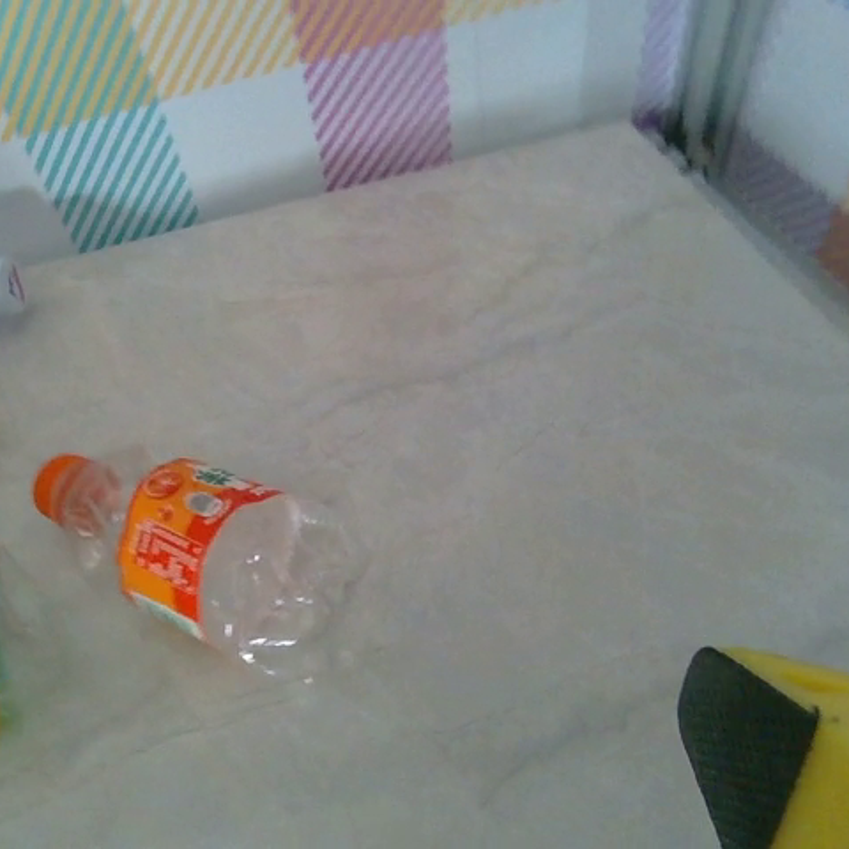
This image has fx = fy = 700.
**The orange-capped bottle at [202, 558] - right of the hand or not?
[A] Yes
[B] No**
B

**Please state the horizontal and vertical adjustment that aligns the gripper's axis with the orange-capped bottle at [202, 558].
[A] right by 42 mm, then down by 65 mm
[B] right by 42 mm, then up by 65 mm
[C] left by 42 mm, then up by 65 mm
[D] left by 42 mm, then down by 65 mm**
D

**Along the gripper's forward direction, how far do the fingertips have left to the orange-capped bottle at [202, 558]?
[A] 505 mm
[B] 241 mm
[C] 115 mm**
C

